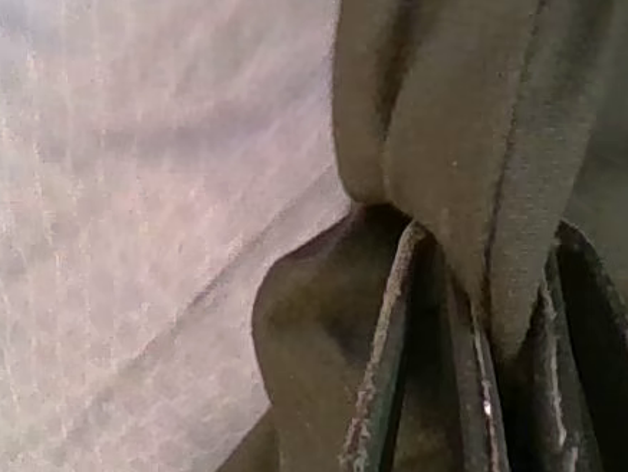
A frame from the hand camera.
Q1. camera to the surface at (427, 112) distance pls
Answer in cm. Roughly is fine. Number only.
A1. 13

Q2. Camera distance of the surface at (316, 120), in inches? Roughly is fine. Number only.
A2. 7

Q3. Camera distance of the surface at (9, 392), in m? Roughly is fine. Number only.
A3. 0.20

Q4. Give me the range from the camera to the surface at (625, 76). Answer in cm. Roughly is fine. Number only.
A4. 14

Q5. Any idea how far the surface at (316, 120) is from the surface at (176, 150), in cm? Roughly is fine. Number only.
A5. 3

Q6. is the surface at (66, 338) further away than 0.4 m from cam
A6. No.

